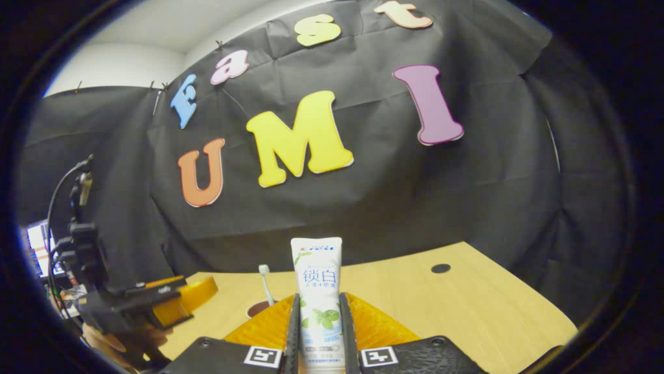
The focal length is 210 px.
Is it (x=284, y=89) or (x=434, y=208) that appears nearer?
(x=434, y=208)

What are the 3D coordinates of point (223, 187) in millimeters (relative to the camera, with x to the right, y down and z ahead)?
(-431, -2, 743)

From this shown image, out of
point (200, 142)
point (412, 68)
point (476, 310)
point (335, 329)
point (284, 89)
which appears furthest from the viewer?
point (200, 142)

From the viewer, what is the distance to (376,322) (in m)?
0.088

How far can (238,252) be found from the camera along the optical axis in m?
0.707

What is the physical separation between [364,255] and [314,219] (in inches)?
8.21

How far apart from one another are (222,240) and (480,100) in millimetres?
1093

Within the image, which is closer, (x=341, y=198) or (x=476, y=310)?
(x=476, y=310)

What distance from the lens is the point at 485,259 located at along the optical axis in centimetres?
39.1

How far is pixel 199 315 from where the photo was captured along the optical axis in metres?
0.363

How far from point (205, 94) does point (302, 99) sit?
0.611 metres

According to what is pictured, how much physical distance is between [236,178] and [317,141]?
13.74 inches

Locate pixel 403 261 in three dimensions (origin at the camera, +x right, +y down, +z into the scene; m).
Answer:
(0.214, 0.246, 0.554)

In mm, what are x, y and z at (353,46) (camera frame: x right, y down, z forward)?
(91, -642, 642)

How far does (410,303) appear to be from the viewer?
33.0 centimetres

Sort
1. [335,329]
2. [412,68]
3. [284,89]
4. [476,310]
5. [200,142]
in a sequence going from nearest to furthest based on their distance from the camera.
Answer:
[335,329] → [476,310] → [412,68] → [284,89] → [200,142]

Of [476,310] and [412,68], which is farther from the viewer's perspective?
[412,68]

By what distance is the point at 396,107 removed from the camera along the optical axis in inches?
22.42

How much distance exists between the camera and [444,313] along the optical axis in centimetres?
26.1

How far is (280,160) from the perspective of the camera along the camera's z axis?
27.29 inches

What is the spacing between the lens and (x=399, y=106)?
0.564m

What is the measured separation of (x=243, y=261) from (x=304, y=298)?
2.369 ft

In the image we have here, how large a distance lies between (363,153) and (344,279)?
417 mm
